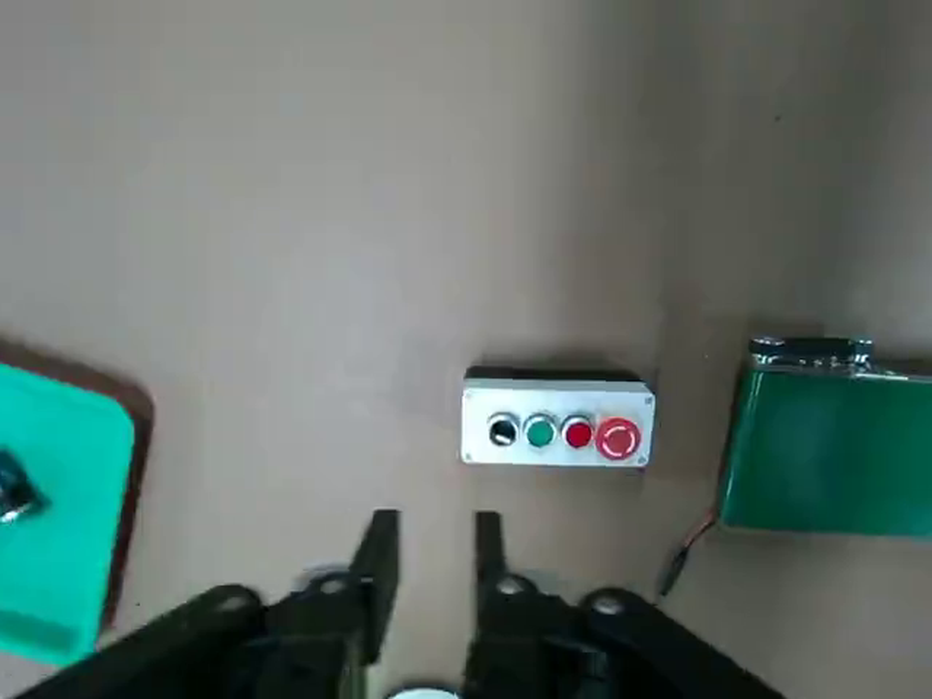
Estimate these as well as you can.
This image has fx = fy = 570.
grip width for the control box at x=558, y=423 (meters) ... 0.078
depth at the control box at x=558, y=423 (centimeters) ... 50.0
